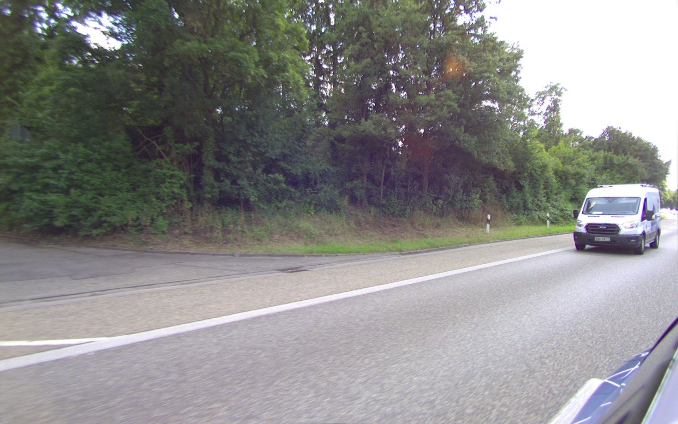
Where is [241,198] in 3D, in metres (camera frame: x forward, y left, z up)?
(11.93, 3.17, 0.31)

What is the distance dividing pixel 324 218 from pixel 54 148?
28.7ft

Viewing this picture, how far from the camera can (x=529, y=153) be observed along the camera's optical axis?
81.5 feet

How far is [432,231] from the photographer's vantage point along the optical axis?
54.3ft

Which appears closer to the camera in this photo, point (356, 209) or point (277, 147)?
point (277, 147)

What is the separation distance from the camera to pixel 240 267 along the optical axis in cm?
850

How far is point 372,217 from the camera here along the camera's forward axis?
1606 centimetres

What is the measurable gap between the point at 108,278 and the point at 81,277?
18.9 inches

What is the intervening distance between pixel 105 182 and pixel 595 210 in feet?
54.2

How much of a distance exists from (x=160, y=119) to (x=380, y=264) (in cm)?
776

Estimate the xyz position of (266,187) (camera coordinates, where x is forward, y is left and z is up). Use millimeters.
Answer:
(12317, 2392, 677)

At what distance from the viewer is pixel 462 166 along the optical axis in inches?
909

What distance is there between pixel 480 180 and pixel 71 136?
79.4ft

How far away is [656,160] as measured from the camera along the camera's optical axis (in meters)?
66.4

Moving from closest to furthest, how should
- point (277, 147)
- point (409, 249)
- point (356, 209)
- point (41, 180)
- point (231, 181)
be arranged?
point (41, 180) < point (409, 249) < point (277, 147) < point (231, 181) < point (356, 209)

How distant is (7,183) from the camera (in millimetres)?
9288

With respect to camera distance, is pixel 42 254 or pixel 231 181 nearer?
pixel 42 254

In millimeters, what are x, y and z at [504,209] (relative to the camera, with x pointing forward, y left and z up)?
(24927, -12110, -117)

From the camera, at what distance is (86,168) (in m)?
9.39

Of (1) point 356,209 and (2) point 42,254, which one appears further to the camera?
(1) point 356,209

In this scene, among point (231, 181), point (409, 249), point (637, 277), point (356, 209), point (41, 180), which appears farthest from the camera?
point (356, 209)

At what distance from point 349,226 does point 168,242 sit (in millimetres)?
6835

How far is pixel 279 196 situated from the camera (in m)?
14.0
